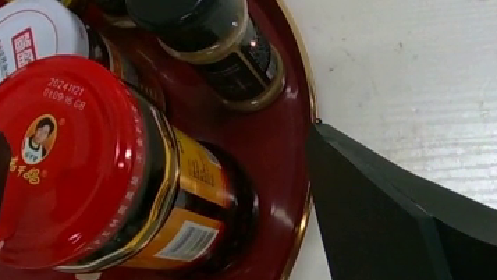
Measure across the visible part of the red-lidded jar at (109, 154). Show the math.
Physical size: about 6.1 cm
Opposite edges: (106, 70), (115, 265)
Size in the image = sqrt((115 - 106)^2 + (265 - 70)^2) = 195 px
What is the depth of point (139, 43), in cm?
33.3
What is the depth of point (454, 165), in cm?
24.2
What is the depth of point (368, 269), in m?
0.10
